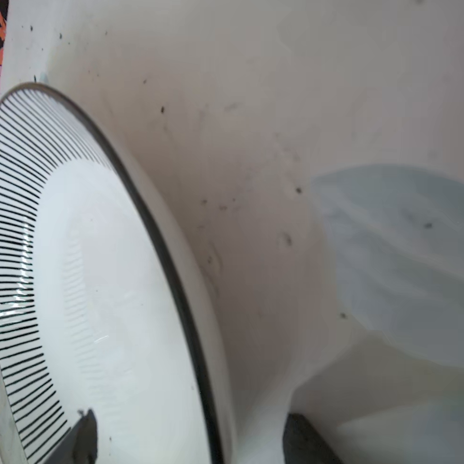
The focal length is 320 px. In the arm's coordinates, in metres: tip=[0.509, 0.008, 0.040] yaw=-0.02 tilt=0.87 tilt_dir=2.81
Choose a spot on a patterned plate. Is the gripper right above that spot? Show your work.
Patterned plate: pixel (97, 344)
Going straight down, the gripper lands at: (240, 395)
Error right in the picture ≈ -0.088 m
Error up in the picture ≈ -0.012 m (measured in the arm's xy plane; from this camera angle, the point appears above the landing spot)
Picture right, in the arm's axes = (cos(yaw), sin(yaw)) = (cos(-0.02), sin(-0.02)) = (1.000, -0.020)
Picture up, in the arm's axes = (-sin(yaw), cos(yaw)) = (0.020, 1.000)
Move = error right × picture right + error up × picture up = -0.088 × (1.000, -0.020) + (-0.012) × (0.020, 1.000) = (-0.088, -0.010) m
New position = tip + move = (0.509, 0.008) + (-0.088, -0.010) = (0.421, -0.002) m
Distance to move = √((-0.088)² + (-0.010)²) = 0.089 m
Lined up (within 0.02 m)? 0.089 ≥ 0.02, so no
